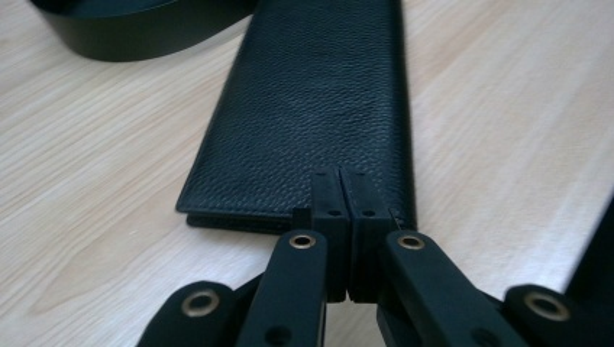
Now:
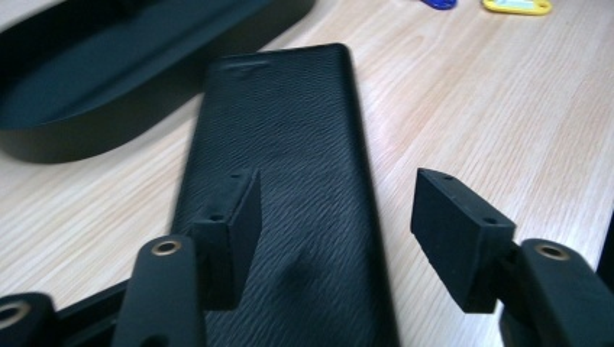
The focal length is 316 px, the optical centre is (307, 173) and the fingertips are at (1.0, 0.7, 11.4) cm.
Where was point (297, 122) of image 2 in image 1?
[343, 31]
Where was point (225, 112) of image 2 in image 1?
[277, 19]
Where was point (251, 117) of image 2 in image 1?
[301, 24]
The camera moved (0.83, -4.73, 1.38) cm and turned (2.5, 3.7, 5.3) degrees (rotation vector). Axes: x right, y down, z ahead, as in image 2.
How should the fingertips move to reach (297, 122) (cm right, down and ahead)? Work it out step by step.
In image 1: (343, 31)
Lens distortion: small
Corrected for the turn = (343, 31) rotated by (-2.5, -3.7, -5.3) degrees = (310, 46)
Parallax in y = 46 - 122 = -76 px
Pixels from centre = 46 - 173 = -127 px
Depth = (focal length · move down - pixels from centre · move ahead) / parallax = (316 · (-4.73) - (-127) · 1.38) / (-76) = (-1494.68 - (-175.26)) / (-76) = -1319.42 / (-76) = 17.4 cm
Right of the camera = (x - centre x) · depth / focal length = (297 - 307) · 17.4 / 316 = -0.6 cm
Down from the camera = (y - centre y) · depth / focal length = (122 - 173) · 17.4 / 316 = -2.8 cm
From the fingertips = (right, down, depth) - fingertips = (-0.6, -2.8, 17.4) - (1.0, 0.7, 11.4) = (-1.6, -3.5, 6.0) cm
Would closing now pinch that exact spot? no
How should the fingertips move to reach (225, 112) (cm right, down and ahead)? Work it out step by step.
In image 1: (277, 19)
Lens distortion: small
Corrected for the turn = (277, 19) rotated by (-2.5, -3.7, -5.3) degrees = (244, 39)
Parallax in y = 39 - 112 = -73 px
Pixels from centre = 39 - 173 = -134 px
Depth = (focal length · move down - pixels from centre · move ahead) / parallax = (316 · (-4.73) - (-134) · 1.38) / (-73) = (-1494.68 - (-184.92)) / (-73) = -1309.76 / (-73) = 17.9 cm
Right of the camera = (x - centre x) · depth / focal length = (225 - 307) · 17.9 / 316 = -4.6 cm
Down from the camera = (y - centre y) · depth / focal length = (112 - 173) · 17.9 / 316 = -3.5 cm
From the fingertips = (right, down, depth) - fingertips = (-4.6, -3.5, 17.9) - (1.0, 0.7, 11.4) = (-5.6, -4.2, 6.5) cm
Would closing now pinch that exact spot? no
